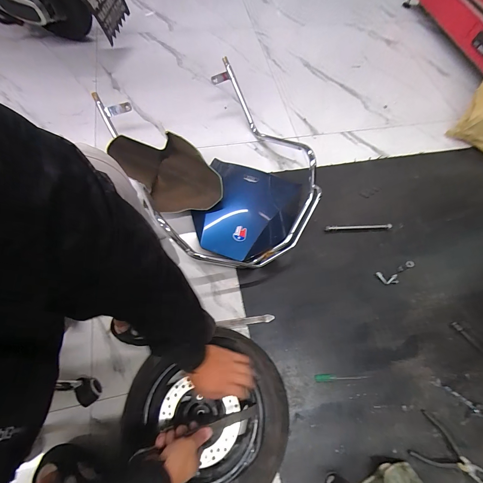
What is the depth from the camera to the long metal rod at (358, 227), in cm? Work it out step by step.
Opposite edges: (324, 229), (392, 227)
True size parallel to the image plane ≈ 23.8 cm
Size in pixels = √((392 − 324)² + (229 − 227)²) = 68 px
Focal length ≈ 260 px
Distance = focal length × true size ÷ size in pixels = 260 × 23.8 ÷ 68 = 91.0 cm
